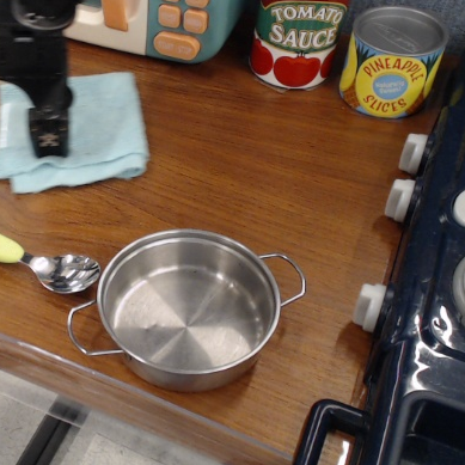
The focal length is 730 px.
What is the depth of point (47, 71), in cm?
47.8
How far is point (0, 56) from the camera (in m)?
0.466
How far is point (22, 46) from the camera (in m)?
0.461
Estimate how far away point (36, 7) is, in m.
0.445
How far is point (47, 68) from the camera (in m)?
0.477
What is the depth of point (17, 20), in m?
0.446
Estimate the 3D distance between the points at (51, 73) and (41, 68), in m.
0.008
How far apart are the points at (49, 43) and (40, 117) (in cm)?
4.7
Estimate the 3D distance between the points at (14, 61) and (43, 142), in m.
0.055
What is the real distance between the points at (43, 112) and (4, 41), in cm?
5.1
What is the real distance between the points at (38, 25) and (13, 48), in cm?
2.8
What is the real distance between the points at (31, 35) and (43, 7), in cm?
2.0
